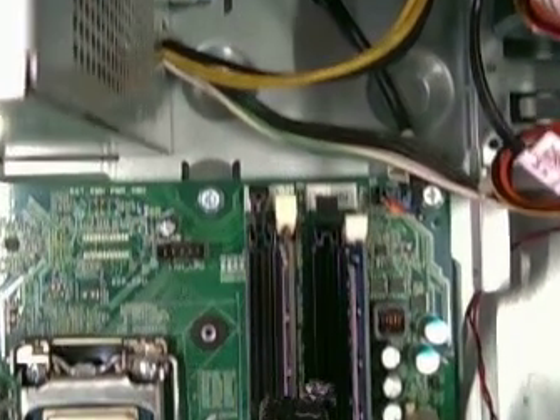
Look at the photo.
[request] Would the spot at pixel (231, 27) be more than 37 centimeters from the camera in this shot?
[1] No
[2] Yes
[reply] 1
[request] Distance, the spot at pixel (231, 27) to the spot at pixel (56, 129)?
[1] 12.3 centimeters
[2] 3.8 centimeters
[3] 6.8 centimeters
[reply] 1
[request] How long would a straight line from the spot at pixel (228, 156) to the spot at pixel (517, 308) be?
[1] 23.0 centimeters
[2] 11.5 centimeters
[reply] 2
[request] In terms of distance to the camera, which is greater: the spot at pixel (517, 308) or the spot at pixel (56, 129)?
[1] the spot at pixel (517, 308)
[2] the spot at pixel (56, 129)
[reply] 1
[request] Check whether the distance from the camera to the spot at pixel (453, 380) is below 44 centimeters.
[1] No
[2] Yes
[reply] 2
